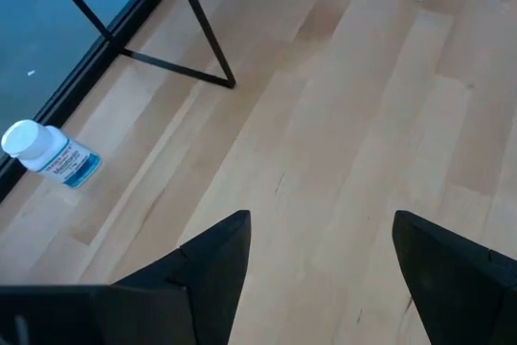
Check whether the width of the small bottle is under 80 millimetres.
Yes
How far away does the small bottle sit from the point where this was shot?
326 millimetres
Not the pixel distance, the real one: how far is the white cap near (27, 137) from the small bottle near (48, 152)?
23 millimetres
